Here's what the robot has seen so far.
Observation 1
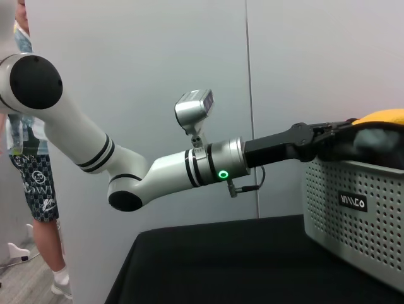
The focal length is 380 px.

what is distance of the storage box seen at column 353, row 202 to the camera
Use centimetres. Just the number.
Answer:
52.4
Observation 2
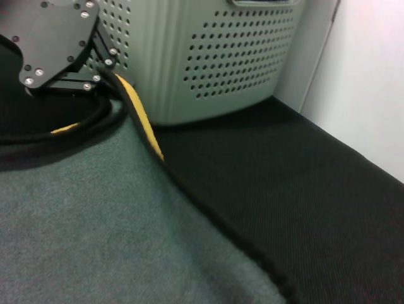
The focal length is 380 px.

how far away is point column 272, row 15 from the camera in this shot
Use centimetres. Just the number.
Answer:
41.1
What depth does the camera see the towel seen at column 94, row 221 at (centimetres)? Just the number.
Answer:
24.8
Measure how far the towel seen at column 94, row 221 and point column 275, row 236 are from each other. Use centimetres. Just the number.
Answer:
12.9
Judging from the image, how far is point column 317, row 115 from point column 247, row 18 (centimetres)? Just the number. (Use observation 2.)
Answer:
15.8
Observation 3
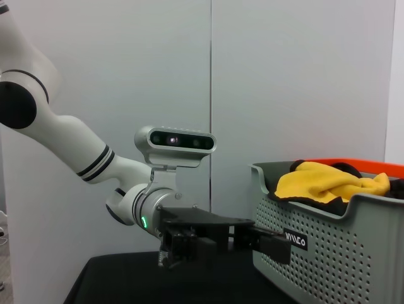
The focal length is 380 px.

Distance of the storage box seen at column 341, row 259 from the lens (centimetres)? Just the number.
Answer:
48.3
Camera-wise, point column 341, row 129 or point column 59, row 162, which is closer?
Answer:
point column 59, row 162
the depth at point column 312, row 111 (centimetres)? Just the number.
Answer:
83.0
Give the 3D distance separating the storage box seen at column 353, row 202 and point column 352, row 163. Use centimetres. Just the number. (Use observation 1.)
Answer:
5.8
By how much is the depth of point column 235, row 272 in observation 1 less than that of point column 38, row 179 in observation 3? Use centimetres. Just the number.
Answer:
14.0
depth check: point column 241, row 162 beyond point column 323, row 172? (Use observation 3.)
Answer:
Yes
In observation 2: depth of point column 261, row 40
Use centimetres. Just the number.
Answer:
42.0
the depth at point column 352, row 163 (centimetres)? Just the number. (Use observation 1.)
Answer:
50.5
